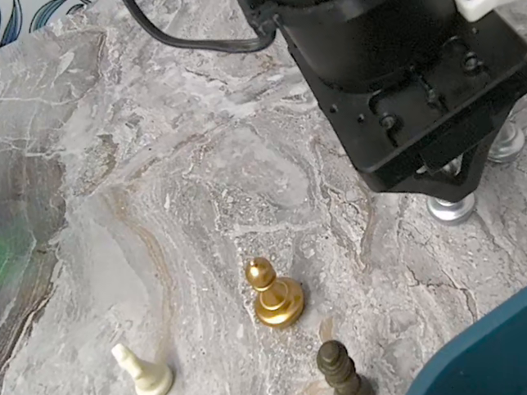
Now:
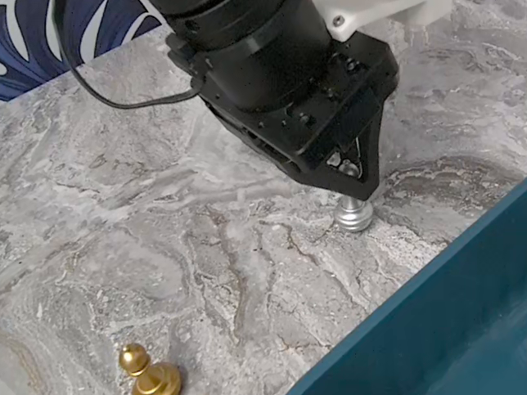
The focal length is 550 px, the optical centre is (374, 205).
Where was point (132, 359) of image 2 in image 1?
[258, 274]
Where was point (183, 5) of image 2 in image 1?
moved
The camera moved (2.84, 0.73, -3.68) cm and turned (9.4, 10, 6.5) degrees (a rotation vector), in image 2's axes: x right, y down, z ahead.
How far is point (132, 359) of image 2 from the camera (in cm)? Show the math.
In image 1: (258, 274)
Lens distortion: small, but non-square pixels can throw off triangulation
Depth: about 26.6 cm
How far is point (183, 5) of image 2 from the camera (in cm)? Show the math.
In image 1: it moved, so can't triangulate
Depth: about 20.8 cm
